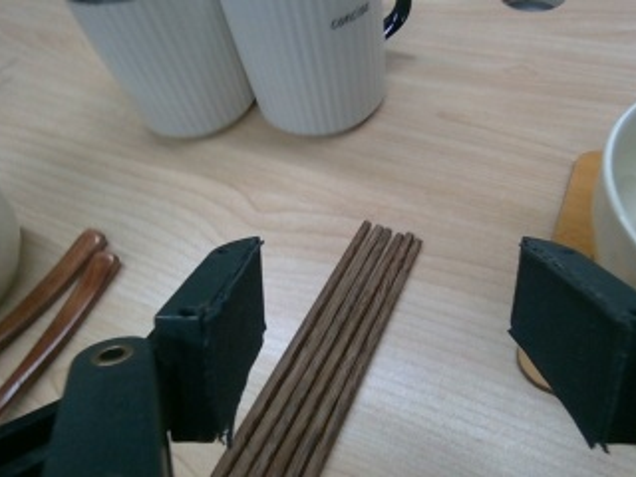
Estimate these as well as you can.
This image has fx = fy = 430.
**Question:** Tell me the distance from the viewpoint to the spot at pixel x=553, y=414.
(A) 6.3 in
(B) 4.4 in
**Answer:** A

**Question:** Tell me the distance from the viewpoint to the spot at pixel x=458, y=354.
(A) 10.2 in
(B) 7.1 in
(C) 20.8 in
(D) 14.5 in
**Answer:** B

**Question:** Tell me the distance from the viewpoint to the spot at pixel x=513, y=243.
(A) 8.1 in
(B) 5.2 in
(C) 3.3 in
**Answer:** A

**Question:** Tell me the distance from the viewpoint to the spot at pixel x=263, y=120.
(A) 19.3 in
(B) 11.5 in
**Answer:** B

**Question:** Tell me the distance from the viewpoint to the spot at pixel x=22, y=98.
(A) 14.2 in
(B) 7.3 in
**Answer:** A

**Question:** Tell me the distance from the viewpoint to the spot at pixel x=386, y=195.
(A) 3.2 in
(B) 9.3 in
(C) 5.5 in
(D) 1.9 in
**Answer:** B

